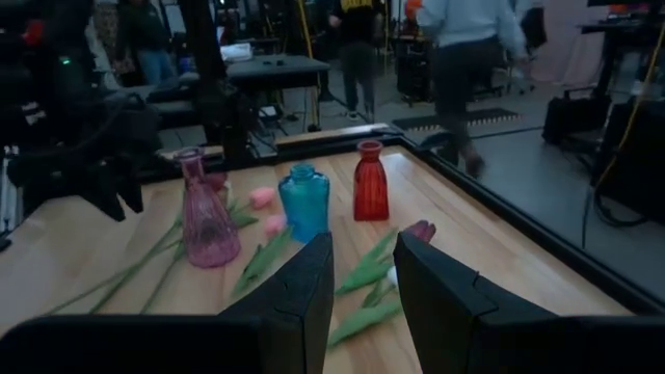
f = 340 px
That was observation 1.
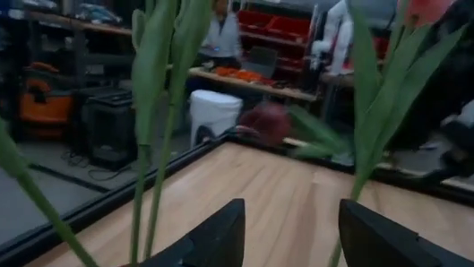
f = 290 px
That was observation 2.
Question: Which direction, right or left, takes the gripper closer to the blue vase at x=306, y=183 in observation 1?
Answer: left

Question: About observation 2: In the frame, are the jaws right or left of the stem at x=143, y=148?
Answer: right

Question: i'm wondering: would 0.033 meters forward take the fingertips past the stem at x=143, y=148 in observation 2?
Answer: no

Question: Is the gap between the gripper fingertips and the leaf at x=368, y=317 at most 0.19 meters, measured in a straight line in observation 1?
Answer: no

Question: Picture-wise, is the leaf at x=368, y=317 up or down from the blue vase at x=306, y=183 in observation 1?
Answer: down

